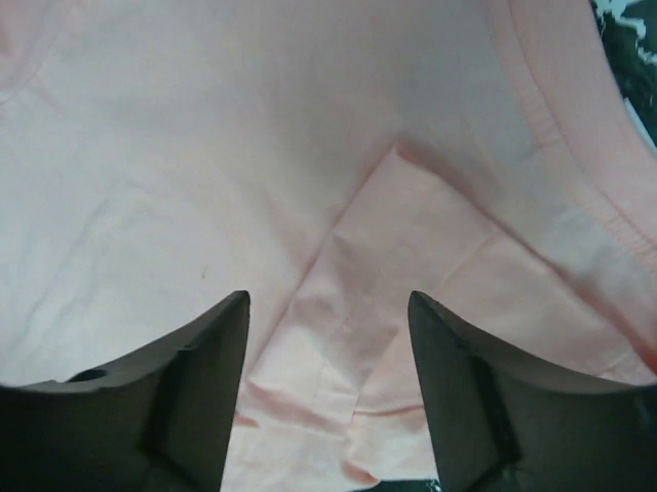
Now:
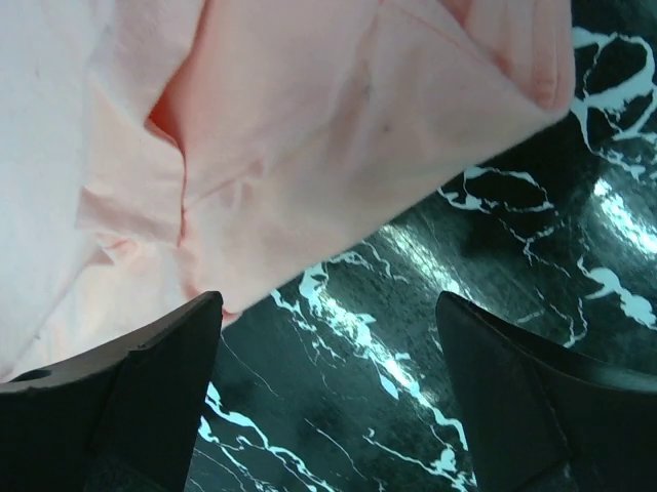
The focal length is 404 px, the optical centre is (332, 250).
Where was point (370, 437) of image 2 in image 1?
out of view
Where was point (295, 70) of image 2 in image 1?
hidden
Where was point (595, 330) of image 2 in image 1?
out of view
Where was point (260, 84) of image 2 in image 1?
hidden
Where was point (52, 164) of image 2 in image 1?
hidden
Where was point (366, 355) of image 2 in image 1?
out of view
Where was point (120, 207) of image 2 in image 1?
[287, 402]
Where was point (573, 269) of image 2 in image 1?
out of view
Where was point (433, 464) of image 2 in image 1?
out of view
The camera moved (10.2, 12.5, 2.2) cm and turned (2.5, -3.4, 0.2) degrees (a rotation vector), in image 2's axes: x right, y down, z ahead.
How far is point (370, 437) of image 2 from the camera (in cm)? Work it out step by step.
Same point in image 1: out of view, so can't triangulate
Depth by eye ≈ 23.3 cm
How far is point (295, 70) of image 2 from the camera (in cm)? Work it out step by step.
Same point in image 1: hidden, so can't triangulate
Depth by eye ≈ 15.8 cm
